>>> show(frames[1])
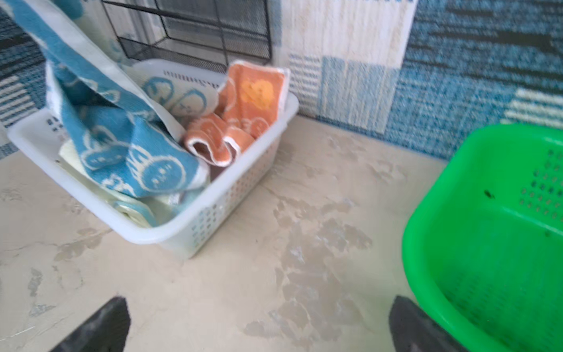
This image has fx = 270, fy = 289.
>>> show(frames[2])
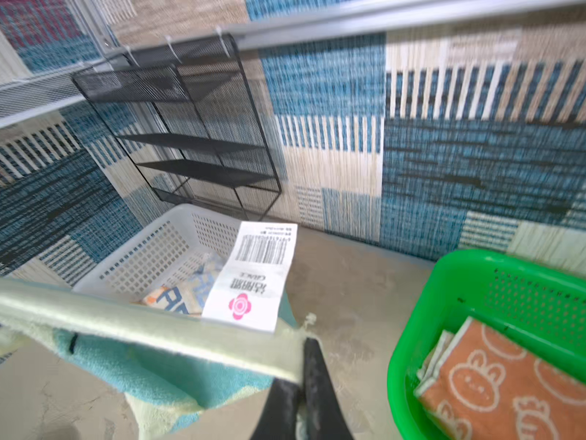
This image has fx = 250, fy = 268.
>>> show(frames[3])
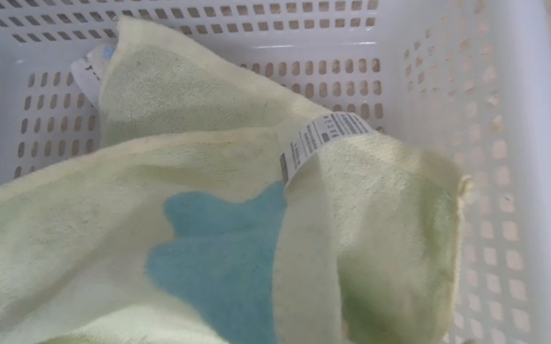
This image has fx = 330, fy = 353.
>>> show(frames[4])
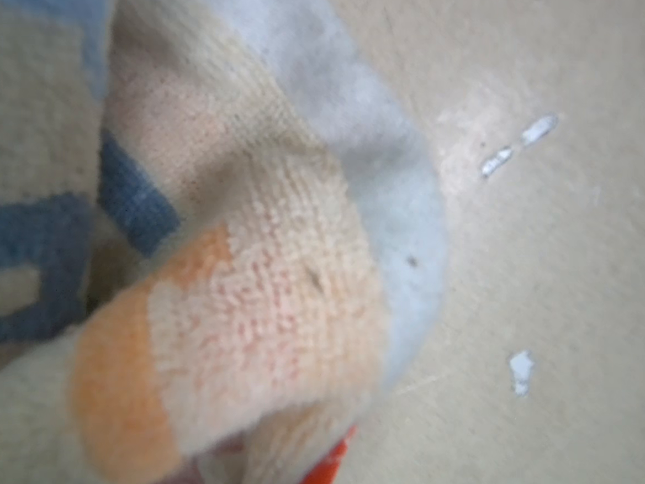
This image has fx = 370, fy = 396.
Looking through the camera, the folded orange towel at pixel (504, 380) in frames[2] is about eleven inches away.
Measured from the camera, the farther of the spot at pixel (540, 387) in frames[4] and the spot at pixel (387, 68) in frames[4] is the spot at pixel (540, 387) in frames[4].
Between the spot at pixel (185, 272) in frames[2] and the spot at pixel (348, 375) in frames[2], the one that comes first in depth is the spot at pixel (348, 375) in frames[2].
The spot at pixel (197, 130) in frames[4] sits three inches from the camera.
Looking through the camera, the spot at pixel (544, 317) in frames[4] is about three inches away.
